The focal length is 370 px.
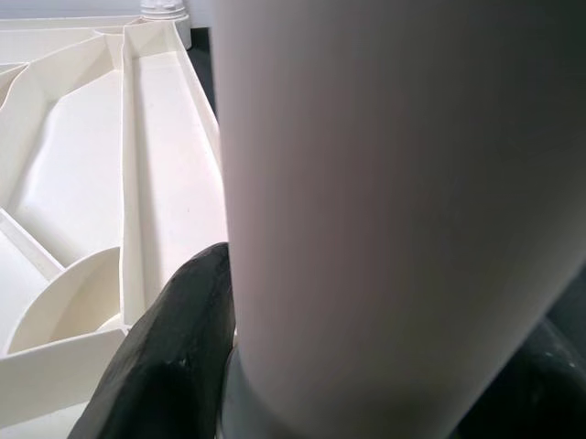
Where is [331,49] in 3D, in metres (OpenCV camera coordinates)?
(0.005, -0.021, 0.048)

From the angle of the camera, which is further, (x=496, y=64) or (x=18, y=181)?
(x=18, y=181)

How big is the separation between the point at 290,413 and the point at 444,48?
0.058 m

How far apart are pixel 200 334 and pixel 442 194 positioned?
43mm

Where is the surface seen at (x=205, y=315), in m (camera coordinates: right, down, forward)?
(-0.015, 0.017, 0.063)

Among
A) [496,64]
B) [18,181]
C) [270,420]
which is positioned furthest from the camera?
[18,181]

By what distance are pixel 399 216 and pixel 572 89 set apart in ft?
0.082

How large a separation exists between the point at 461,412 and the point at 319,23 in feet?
0.206

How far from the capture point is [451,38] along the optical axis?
4.2 cm

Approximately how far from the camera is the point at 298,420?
0.061 metres

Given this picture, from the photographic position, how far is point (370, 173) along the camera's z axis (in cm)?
5.1

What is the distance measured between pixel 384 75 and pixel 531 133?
2.0cm

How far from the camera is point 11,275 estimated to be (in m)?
0.133

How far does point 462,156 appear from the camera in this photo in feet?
0.158

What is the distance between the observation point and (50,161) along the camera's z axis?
0.211m

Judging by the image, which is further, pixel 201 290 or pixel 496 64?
pixel 201 290

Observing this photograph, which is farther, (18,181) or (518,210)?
(18,181)

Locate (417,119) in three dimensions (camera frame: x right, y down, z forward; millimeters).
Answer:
(16, -12, 47)

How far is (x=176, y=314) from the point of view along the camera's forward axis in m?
0.063

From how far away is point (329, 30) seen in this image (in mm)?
47

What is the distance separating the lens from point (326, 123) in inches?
2.02

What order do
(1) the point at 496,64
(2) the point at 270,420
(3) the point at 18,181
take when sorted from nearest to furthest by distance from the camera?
(1) the point at 496,64 < (2) the point at 270,420 < (3) the point at 18,181
